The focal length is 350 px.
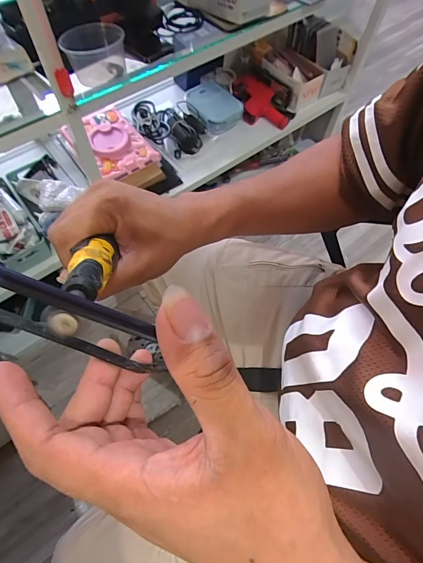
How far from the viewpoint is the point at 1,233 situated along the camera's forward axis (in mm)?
726

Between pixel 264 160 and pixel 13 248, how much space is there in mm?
908

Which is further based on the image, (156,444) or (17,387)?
(156,444)

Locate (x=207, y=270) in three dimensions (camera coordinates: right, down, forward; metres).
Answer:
(-0.006, -0.017, 0.527)

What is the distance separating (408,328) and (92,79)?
669 millimetres

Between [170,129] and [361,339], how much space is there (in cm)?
86.7

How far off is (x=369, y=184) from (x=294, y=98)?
33.94 inches

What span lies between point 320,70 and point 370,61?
0.91m

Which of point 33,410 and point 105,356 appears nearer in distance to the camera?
point 33,410

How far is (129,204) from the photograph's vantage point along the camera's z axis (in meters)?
0.26

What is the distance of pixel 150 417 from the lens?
3.151 ft

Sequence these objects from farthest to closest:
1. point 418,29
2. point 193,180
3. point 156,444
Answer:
point 418,29, point 193,180, point 156,444

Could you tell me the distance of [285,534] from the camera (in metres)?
0.13

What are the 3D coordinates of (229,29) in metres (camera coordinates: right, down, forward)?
(0.038, -0.524, 0.724)

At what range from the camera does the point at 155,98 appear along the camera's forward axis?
1.02m

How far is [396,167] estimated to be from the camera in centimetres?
30.7

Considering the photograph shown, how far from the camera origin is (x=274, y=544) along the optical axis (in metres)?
0.13

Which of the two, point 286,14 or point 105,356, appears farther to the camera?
point 286,14

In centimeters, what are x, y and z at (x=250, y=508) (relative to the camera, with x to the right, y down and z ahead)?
(1.5, 8.4, 13.0)

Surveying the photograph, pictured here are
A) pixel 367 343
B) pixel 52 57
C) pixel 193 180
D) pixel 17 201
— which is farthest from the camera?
pixel 193 180

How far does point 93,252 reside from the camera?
233mm

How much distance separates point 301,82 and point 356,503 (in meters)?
1.08

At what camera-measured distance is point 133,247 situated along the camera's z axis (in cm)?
27.0
